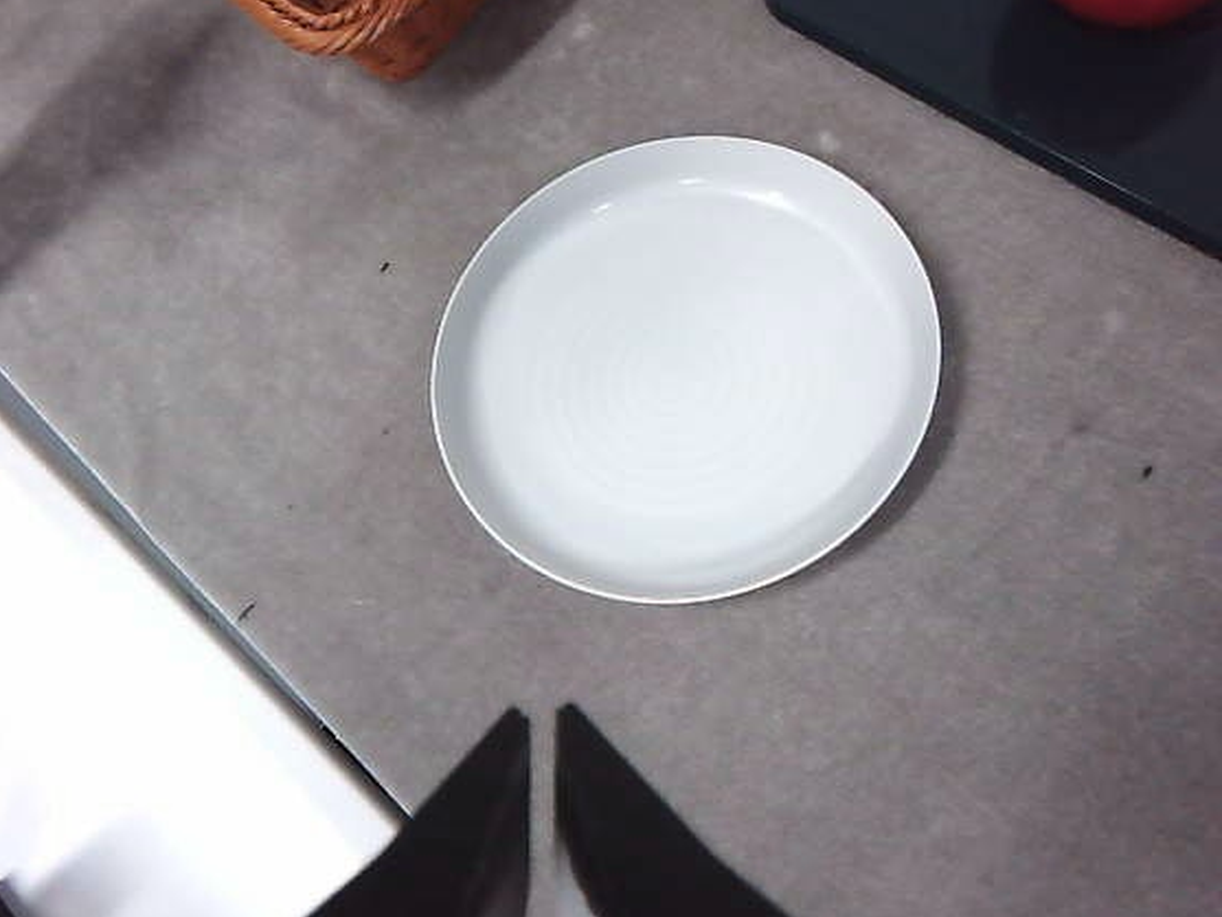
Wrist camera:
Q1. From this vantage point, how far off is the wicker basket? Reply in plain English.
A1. The range from the camera to the wicker basket is 39.1 cm.

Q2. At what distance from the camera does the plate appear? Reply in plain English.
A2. The depth of the plate is 37.7 cm.

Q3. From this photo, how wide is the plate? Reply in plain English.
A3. The plate measures 18.5 cm across.

